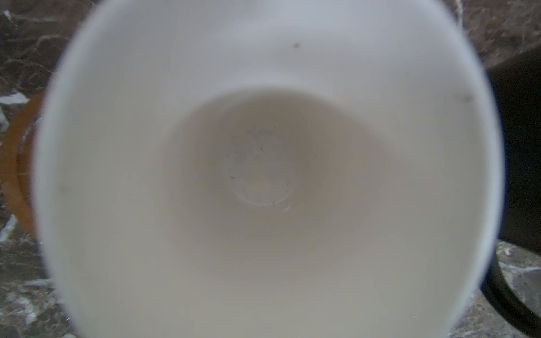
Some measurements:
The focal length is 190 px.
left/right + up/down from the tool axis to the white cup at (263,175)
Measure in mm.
Left 1 mm and up 26 mm

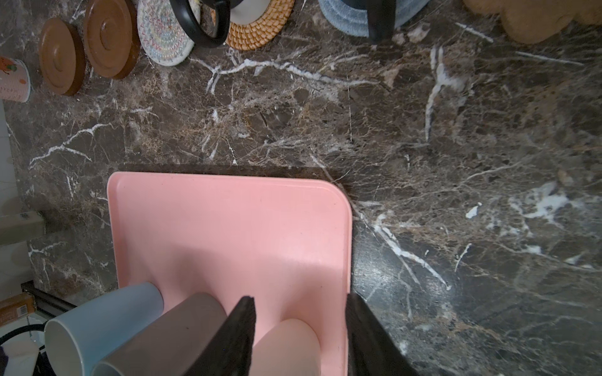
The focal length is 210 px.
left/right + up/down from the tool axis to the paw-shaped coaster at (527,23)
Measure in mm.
Right 163 mm and up 117 mm

